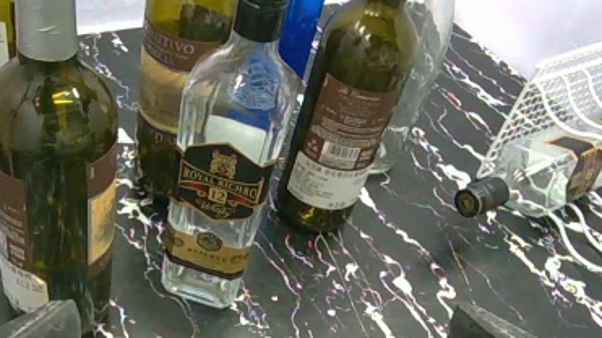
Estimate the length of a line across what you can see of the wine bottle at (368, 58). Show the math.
True span ≈ 6.9 cm
Opposite edges: (322, 39), (407, 74)
Span in pixels = √((407 − 322)² + (74 − 39)²) = 92 px
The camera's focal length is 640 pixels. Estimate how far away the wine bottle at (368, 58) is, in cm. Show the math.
Depth = focal length × true span / span in pixels = 640 × 6.9 / 92 = 48.0 cm
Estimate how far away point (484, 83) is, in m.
0.849
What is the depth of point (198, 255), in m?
0.466
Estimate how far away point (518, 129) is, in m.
0.658
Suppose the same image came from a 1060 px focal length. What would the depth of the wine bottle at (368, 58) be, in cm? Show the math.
Depth = focal length × true span / span in pixels = 1060 × 6.9 / 92 = 79.5 cm
